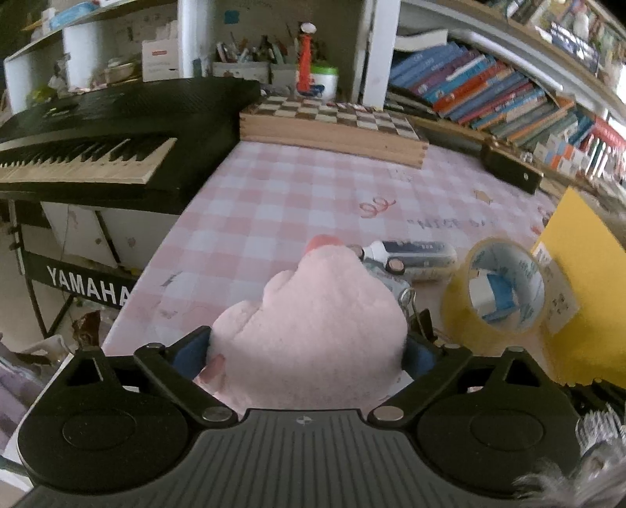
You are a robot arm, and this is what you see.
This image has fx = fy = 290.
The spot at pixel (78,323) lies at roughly 0.83 meters from the camera.
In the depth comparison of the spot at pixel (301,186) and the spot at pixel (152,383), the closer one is the spot at pixel (152,383).
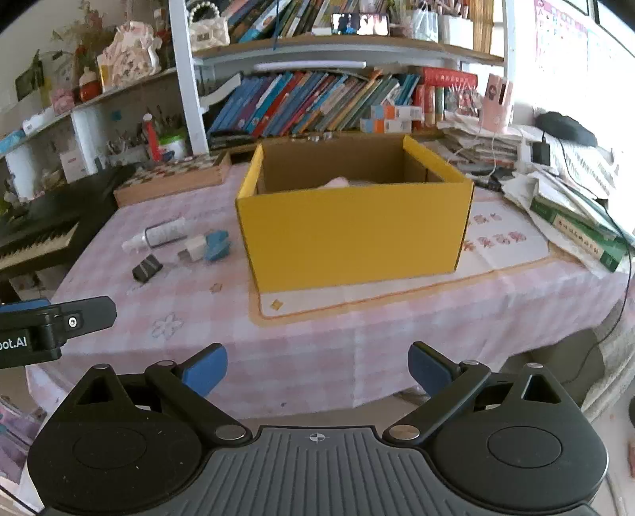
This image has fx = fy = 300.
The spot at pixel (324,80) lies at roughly 0.69 meters from the camera.
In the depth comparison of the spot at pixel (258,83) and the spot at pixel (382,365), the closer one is the spot at pixel (382,365).
